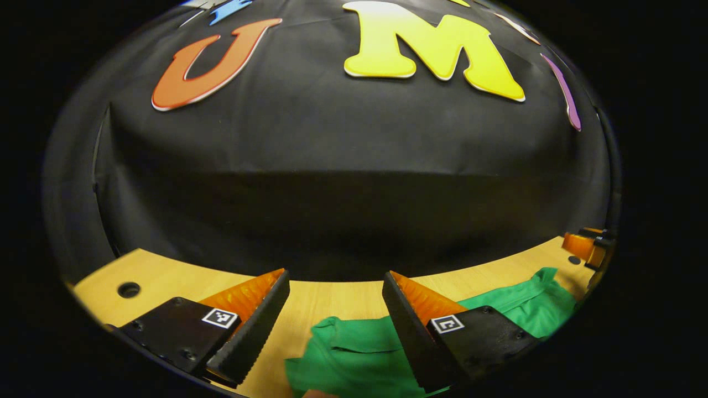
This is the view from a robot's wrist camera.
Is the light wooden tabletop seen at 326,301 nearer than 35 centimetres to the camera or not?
yes
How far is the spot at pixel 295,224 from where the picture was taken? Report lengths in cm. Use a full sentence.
Measured from the camera, the spot at pixel 295,224 is 20.6 centimetres away.
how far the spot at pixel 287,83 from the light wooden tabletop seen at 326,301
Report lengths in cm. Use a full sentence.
The estimated distance from the light wooden tabletop seen at 326,301 to the spot at pixel 287,83 is 33.3 centimetres.
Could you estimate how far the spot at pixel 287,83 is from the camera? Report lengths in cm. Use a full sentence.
The range from the camera to the spot at pixel 287,83 is 16.3 centimetres.
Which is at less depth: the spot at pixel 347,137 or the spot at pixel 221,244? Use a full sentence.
Out of the spot at pixel 347,137 and the spot at pixel 221,244, closest to the camera is the spot at pixel 347,137.
